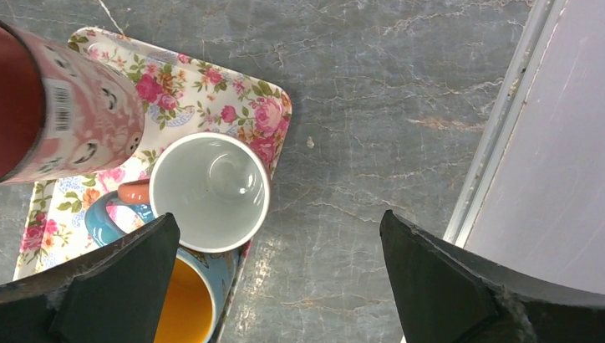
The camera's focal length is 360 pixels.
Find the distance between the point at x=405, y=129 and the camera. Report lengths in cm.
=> Its depth is about 34.2cm.
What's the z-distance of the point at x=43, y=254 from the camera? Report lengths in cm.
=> About 34.7cm from the camera.
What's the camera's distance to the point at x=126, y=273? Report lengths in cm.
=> Somewhere near 9.7cm.
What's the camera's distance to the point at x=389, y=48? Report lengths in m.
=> Roughly 0.335m.
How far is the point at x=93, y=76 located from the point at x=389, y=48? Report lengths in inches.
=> About 9.7in.
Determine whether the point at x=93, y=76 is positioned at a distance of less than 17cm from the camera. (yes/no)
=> No
